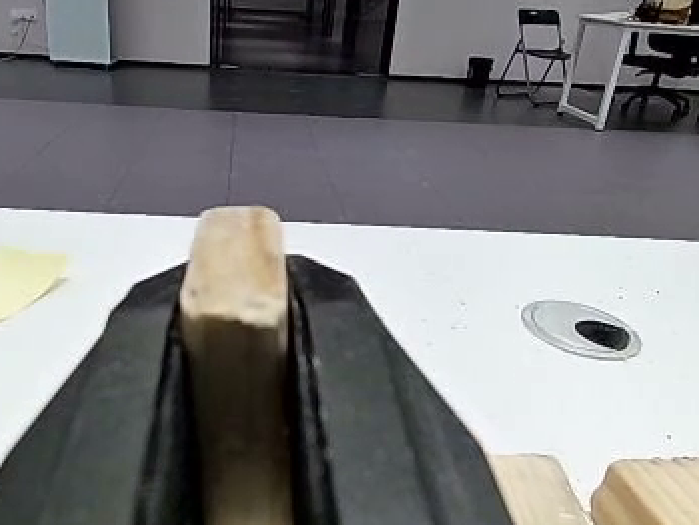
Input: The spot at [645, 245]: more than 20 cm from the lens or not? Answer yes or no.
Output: Yes
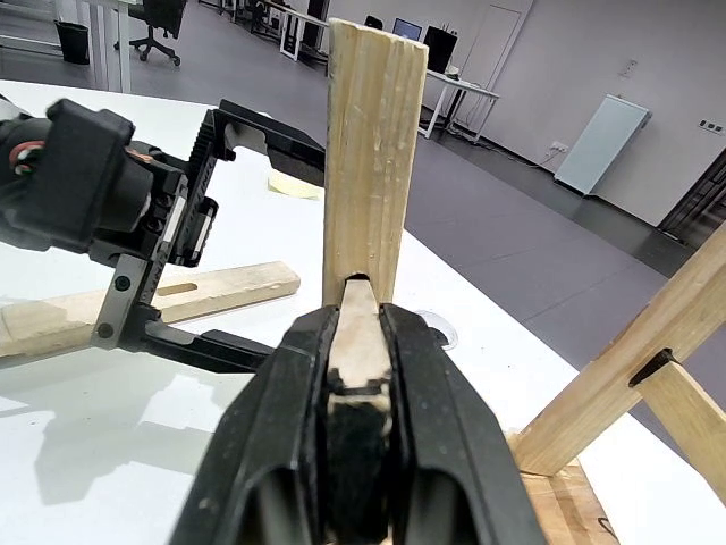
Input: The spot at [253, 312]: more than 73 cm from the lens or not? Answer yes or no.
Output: No
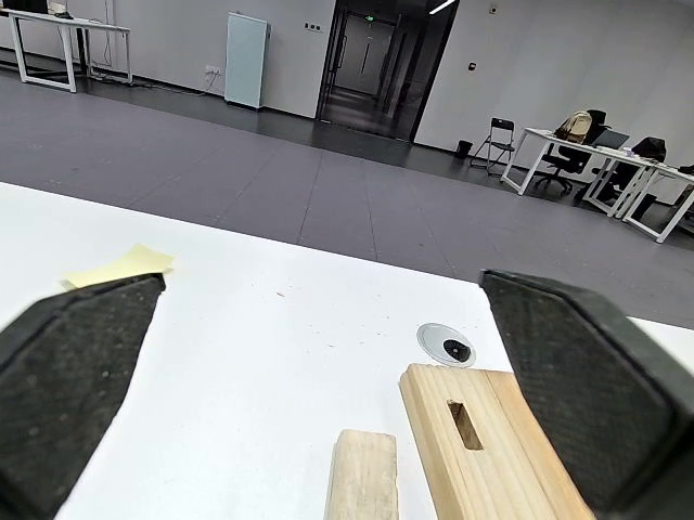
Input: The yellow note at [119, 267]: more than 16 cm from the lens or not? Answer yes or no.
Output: Yes
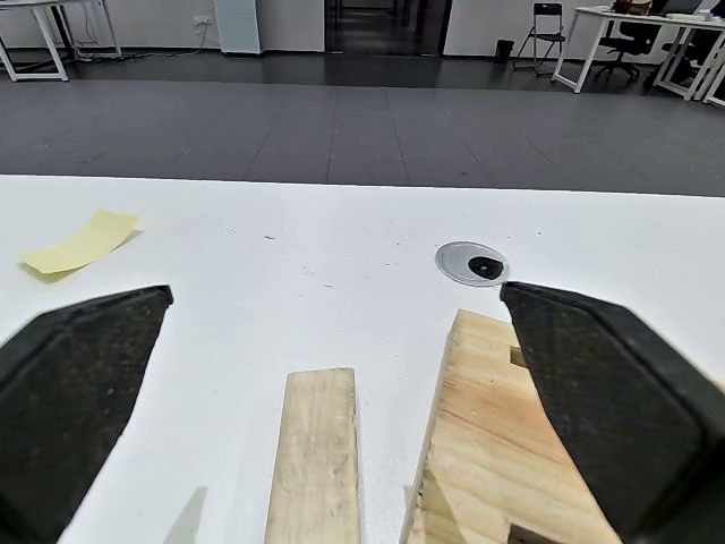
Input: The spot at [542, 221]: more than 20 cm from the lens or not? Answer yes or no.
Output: Yes
